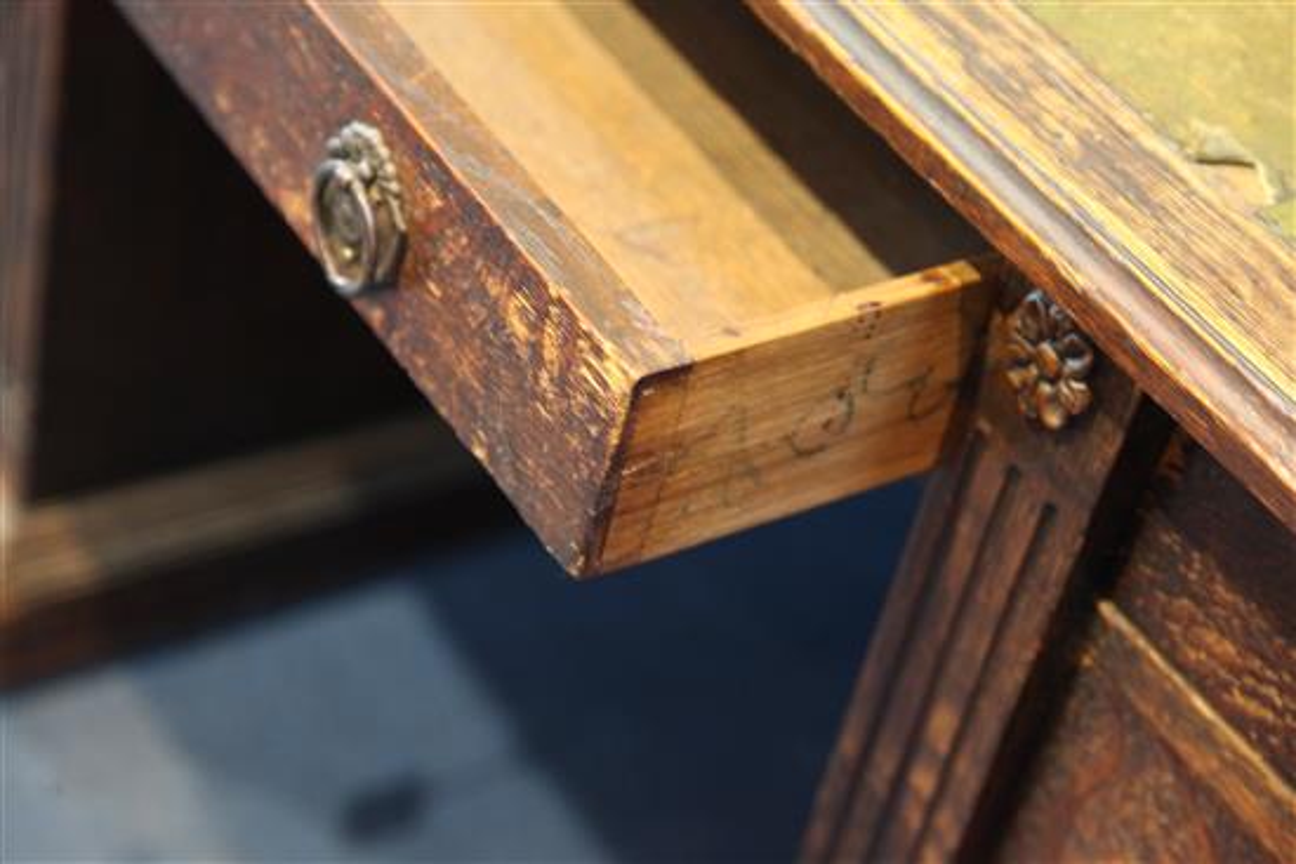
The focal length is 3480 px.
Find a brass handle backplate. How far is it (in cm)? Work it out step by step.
Position in the image: (359, 210)
Edges: (354, 123), (359, 293)
Span in pixels = √((359 − 354)² + (293 − 123)²) = 170 px
Physical span ≈ 5.4 cm
Depth = focal length × physical span ÷ span in pixels = 3480 × 5.4 ÷ 170 = 110.5 cm
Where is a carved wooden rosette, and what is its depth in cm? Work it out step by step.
Position in the image: (1047, 361)
Edges: (1033, 290), (1061, 427)
Span in pixels = √((1061 − 1033)² + (427 − 290)²) = 140 px
Physical span ≈ 4.2 cm
Depth = focal length × physical span ÷ span in pixels = 3480 × 4.2 ÷ 140 = 104.4 cm
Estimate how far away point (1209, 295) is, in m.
0.98
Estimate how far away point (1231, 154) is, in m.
1.03
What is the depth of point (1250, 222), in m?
1.01
